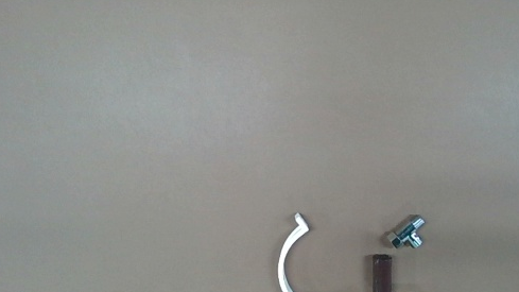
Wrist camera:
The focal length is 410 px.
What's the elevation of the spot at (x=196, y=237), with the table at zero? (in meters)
0.000 metres
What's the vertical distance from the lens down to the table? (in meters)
0.629 metres
